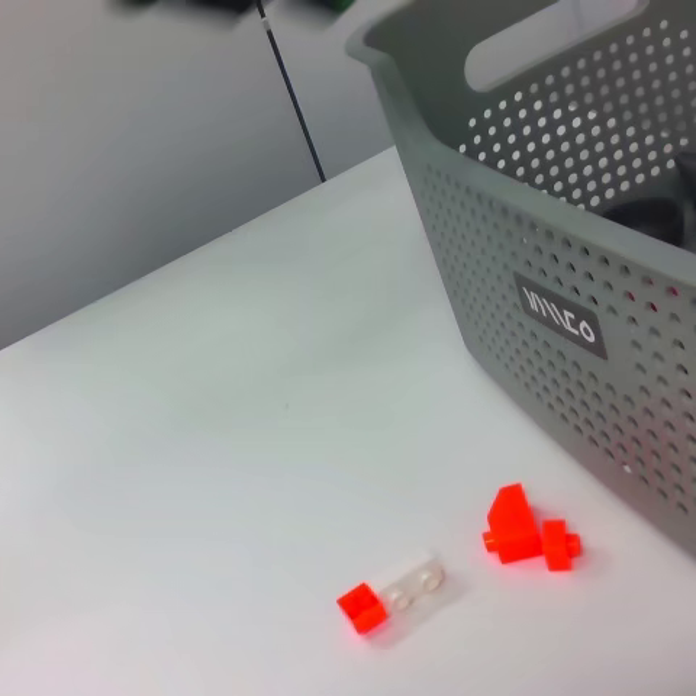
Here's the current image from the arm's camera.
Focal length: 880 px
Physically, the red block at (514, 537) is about 3 cm in length.
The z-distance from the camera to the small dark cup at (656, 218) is 52 cm.
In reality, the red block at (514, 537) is 2 cm wide.
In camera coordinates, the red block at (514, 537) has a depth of 38 cm.
